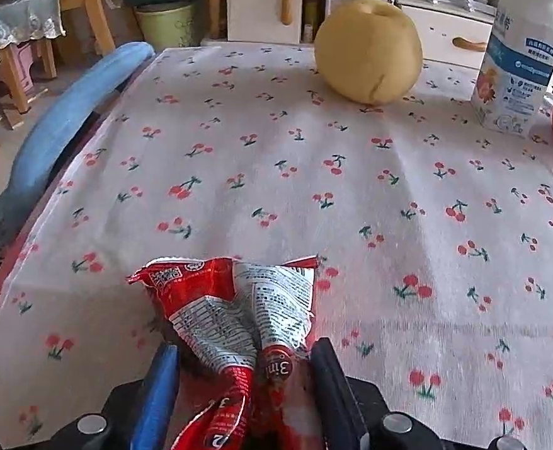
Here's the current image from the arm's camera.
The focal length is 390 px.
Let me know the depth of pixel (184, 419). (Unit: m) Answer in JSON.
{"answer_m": 0.118}
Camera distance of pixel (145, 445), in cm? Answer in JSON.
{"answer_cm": 6.7}
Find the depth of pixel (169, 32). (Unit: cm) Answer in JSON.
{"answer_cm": 120.3}
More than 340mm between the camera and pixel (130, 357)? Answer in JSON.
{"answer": false}
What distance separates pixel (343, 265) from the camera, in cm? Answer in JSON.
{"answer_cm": 17.1}
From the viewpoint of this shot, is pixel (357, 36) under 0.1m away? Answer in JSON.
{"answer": false}
